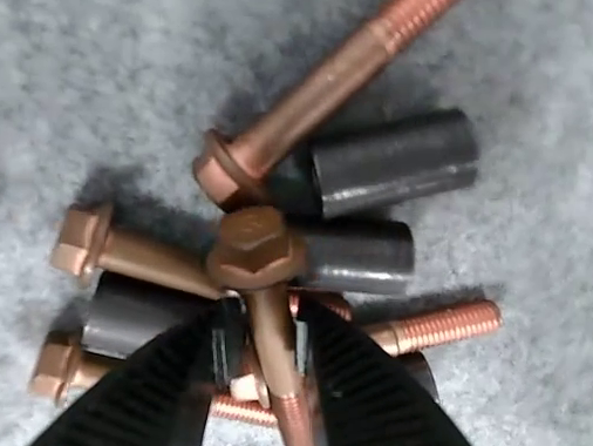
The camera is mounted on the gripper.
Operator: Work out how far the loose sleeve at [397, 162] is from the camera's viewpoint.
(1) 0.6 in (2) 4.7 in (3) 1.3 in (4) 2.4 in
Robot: 2
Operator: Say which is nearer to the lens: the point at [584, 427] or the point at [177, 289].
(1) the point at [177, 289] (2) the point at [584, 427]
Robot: 1
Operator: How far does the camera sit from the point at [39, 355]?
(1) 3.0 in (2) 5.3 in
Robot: 2
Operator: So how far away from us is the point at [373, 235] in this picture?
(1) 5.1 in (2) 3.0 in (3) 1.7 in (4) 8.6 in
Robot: 1
